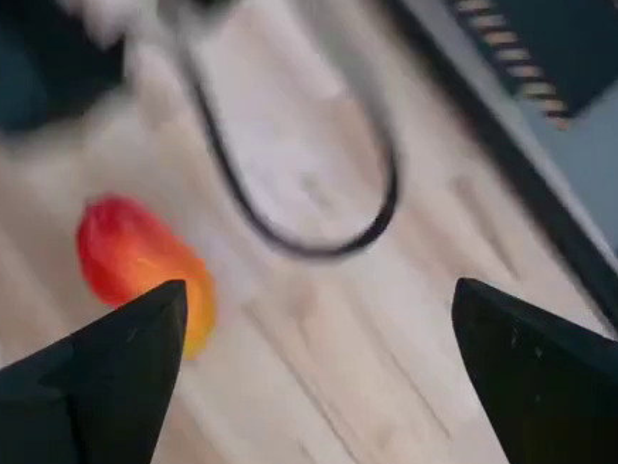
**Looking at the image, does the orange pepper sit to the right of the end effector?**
No

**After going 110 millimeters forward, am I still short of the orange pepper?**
Yes

